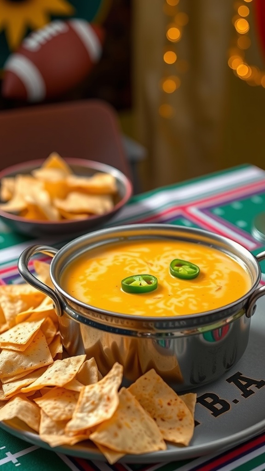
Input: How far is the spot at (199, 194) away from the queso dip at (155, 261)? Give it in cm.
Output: 34.5 centimetres
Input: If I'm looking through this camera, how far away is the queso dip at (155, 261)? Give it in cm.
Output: 83.7 centimetres
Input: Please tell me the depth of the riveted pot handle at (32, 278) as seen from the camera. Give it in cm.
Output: 76.0 centimetres
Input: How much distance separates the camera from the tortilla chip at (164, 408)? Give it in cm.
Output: 70.8 centimetres
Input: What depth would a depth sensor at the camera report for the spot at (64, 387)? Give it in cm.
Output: 71.4 centimetres
